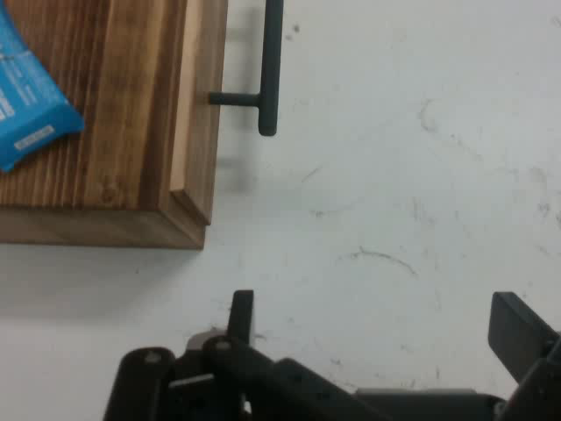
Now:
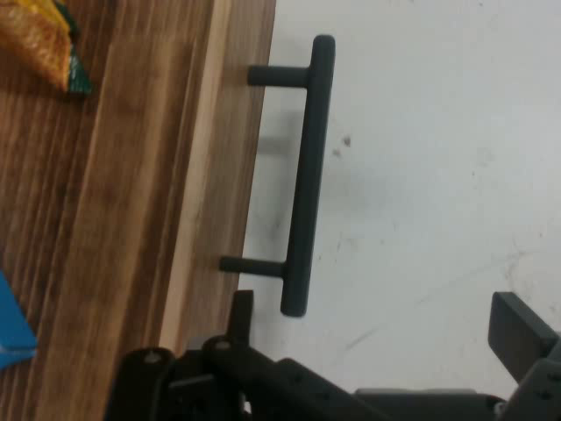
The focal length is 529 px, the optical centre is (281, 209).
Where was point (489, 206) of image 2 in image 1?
[405, 71]
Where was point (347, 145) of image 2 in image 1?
[297, 31]
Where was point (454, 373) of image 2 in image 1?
[386, 189]
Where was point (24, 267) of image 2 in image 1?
[68, 72]
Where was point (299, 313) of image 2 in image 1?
[272, 132]
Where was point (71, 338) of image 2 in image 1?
[110, 117]
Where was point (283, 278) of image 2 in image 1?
[258, 107]
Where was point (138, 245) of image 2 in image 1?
[157, 52]
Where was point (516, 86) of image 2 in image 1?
out of view
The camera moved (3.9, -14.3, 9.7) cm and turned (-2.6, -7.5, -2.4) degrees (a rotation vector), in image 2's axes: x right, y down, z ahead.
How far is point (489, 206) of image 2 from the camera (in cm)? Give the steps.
Match in image 1: (405, 71)
Lens distortion: small
Corrected for the turn = (405, 71) rotated by (2.6, 7.5, 2.4) degrees = (490, 46)
Parallax in y = 46 - 206 = -160 px
Pixels from centre = 46 - 209 = -163 px
Depth = (focal length * move down - pixels from centre * move ahead) / parallax = (529 * (-14.3) - (-163) * 9.7) / (-160) = (-7564.7 - (-1581.1)) / (-160) = -5983.6 / (-160) = 37.4 cm
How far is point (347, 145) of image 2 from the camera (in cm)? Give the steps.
Match in image 1: (297, 31)
Lens distortion: small
Corrected for the turn = (297, 31) rotated by (2.6, 7.5, 2.4) degrees = (376, 3)
Parallax in y = 3 - 145 = -142 px
Pixels from centre = 3 - 209 = -206 px
Depth = (focal length * move down - pixels from centre * move ahead) / parallax = (529 * (-14.3) - (-206) * 9.7) / (-142) = (-7564.7 - (-1998.2)) / (-142) = -5566.5 / (-142) = 39.2 cm
